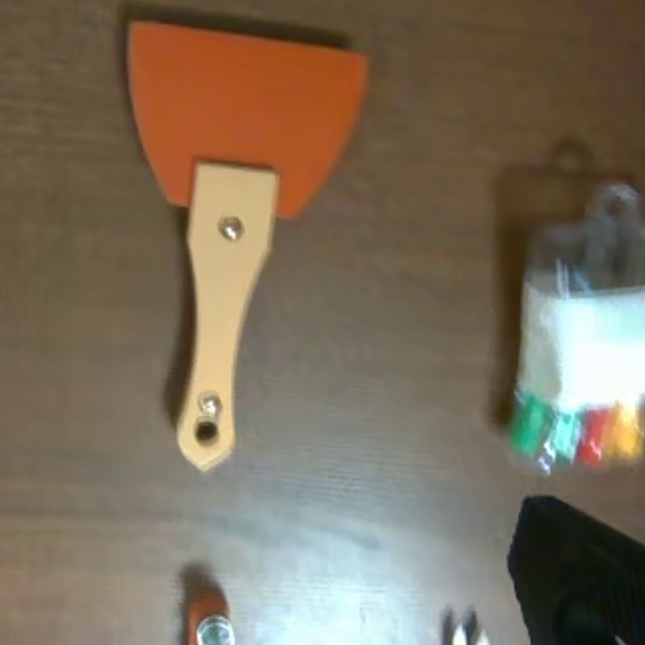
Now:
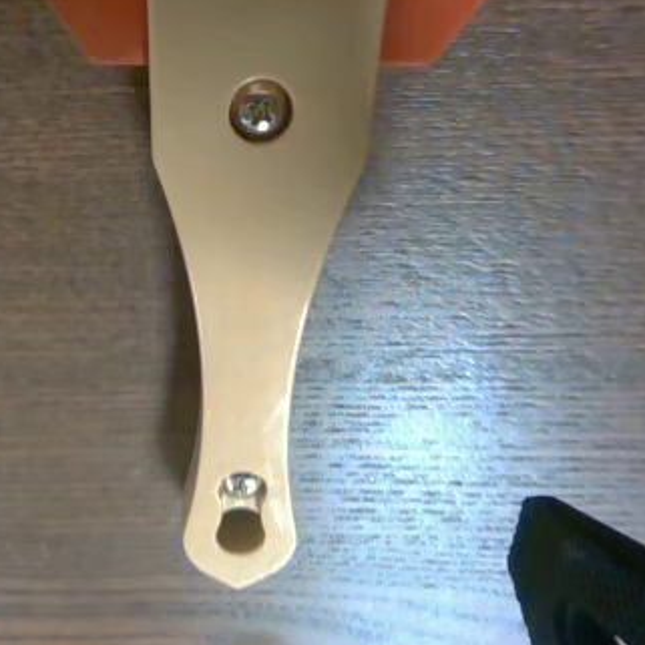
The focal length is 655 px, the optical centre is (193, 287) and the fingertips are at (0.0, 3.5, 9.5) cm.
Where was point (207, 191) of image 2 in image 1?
[211, 257]
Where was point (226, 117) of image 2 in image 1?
[219, 229]
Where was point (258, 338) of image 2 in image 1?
[224, 323]
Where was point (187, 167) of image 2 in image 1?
[204, 247]
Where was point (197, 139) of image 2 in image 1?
[208, 236]
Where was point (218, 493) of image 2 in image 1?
[198, 406]
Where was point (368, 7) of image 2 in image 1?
[270, 196]
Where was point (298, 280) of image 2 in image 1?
[242, 299]
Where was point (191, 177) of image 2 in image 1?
[205, 251]
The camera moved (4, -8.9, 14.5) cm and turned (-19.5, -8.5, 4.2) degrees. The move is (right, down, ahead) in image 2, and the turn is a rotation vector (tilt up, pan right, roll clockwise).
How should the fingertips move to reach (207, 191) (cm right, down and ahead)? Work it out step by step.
In image 1: (211, 257)
Lens distortion: small
Without the rotation = (211, 257) rotated by (19.5, 8.5, -4.2) degrees = (304, 13)
Parallax in y = 13 − 191 = -178 px
Pixels from centre = 13 − 287 = -274 px
Depth = (focal length × move down − pixels from centre × move ahead) / parallax = (655 × (-8.9) − (-274) × 14.5) / (-178) = (-5829.5 − (-3973)) / (-178) = -1856.5 / (-178) = 10.4 cm
Right of the camera = (x − centre x) × depth / focal length = (207 − 193) × 10.4 / 655 = 0.2 cm
Down from the camera = (y − centre y) × depth / focal length = (191 − 287) × 10.4 / 655 = -1.5 cm
From the fingertips = (right, down, depth) − fingertips = (0.2, -1.5, 10.4) − (0.0, 3.5, 9.5) = (0.2, -5.0, 0.9) cm
Would the fingertips close on that exact spot? no
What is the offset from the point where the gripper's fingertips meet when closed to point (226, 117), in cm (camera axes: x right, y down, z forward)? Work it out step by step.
In image 1: (219, 229)
Lens distortion: small
Without the rotation = (219, 229) rotated by (19.5, 8.5, -4.2) degrees = (312, -22)
Parallax in y = -22 − 117 = -139 px
Pixels from centre = -22 − 287 = -309 px
Depth = (focal length × move down − pixels from centre × move ahead) / parallax = (655 × (-8.9) − (-309) × 14.5) / (-139) = (-5829.5 − (-4480.5)) / (-139) = -1349 / (-139) = 9.7 cm
Right of the camera = (x − centre x) × depth / focal length = (226 − 193) × 9.7 / 655 = 0.5 cm
Down from the camera = (y − centre y) × depth / focal length = (117 − 287) × 9.7 / 655 = -2.5 cm
From the fingertips = (right, down, depth) − fingertips = (0.5, -2.5, 9.7) − (0.0, 3.5, 9.5) = (0.5, -6.0, 0.2) cm
Would the fingertips close on that exact spot? no
